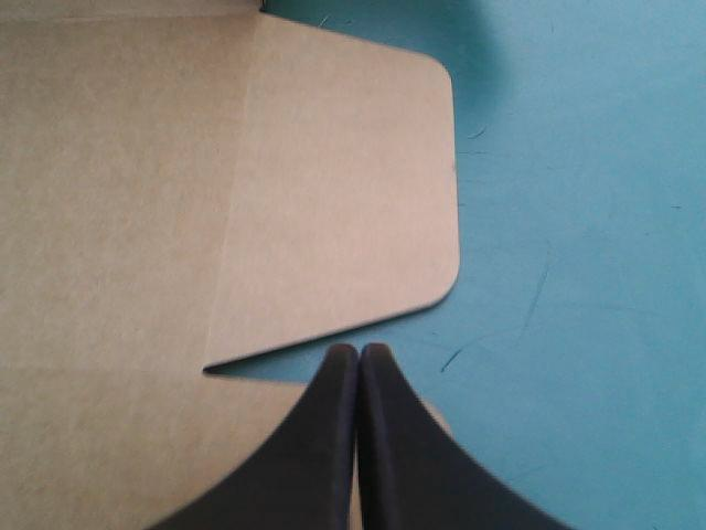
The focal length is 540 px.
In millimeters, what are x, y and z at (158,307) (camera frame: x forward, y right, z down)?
(207, -73, 26)

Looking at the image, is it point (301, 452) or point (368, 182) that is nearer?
point (301, 452)

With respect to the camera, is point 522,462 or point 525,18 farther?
point 525,18

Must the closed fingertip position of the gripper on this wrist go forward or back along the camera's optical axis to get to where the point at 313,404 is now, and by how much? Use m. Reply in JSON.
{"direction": "back", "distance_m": 0.032}

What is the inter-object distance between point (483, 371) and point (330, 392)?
12.7 centimetres

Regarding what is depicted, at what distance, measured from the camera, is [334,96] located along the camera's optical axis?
0.250 metres

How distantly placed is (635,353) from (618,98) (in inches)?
4.55

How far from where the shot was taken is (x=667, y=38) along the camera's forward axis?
0.853ft

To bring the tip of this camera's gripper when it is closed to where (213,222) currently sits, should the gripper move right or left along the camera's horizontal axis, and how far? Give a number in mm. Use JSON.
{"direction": "left", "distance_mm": 58}

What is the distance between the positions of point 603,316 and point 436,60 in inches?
5.43

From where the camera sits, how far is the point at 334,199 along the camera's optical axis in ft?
0.754

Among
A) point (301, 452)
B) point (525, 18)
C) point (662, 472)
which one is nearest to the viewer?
point (301, 452)

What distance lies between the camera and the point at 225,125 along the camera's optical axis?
0.243 metres

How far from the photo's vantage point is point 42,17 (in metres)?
0.267

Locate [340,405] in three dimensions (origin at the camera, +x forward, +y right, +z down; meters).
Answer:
(0.091, -0.002, 0.028)

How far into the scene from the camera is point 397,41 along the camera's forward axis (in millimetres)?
267

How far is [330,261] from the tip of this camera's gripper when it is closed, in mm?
100

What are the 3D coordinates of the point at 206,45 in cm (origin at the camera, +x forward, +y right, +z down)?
(26.1, -6.9, -9.2)

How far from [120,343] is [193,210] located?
59mm

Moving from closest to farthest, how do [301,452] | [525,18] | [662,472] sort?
[301,452]
[662,472]
[525,18]

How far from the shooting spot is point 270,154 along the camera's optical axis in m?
0.238

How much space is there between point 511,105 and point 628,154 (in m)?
0.054

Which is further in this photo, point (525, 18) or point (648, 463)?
point (525, 18)

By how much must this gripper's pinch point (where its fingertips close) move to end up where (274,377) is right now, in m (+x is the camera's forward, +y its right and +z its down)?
(0.084, -0.031, 0.020)

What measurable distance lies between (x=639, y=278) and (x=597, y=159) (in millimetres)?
55

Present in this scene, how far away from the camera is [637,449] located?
7.65 inches

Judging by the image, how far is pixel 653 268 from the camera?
0.716ft
